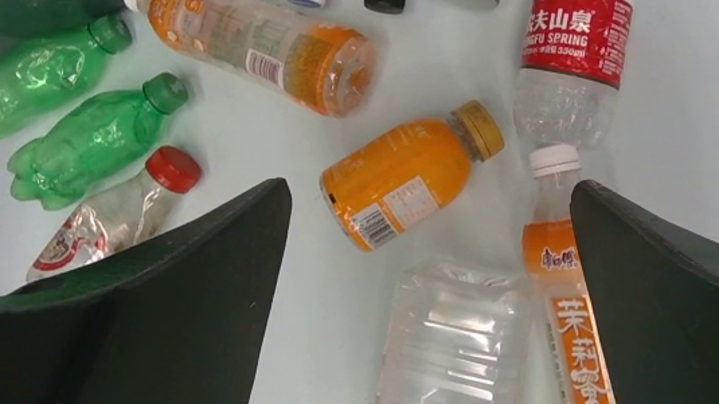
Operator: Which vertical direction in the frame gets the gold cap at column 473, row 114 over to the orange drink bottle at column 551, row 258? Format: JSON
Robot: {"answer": "down"}
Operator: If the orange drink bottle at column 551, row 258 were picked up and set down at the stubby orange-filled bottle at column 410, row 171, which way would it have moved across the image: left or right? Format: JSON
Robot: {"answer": "left"}
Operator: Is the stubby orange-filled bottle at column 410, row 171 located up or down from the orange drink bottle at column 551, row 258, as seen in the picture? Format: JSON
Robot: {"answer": "up"}
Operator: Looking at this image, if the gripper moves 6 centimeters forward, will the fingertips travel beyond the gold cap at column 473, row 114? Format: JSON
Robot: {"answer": false}
